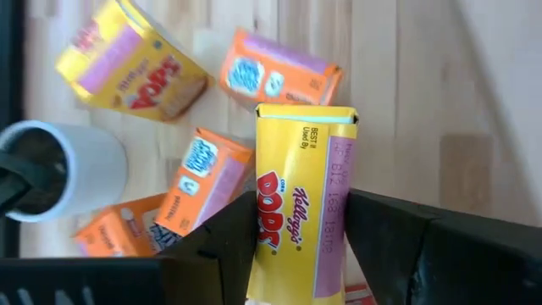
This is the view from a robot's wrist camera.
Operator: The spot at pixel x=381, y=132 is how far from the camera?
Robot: The camera is 11.1 inches from the spot at pixel x=381, y=132.
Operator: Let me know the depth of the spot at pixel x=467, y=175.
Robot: 10.5 inches or so.
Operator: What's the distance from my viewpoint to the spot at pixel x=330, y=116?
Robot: I'd estimate 3.7 inches.
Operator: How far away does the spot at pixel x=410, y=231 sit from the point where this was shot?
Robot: About 2.5 inches.
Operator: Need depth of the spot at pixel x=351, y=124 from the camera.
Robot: About 3.7 inches.
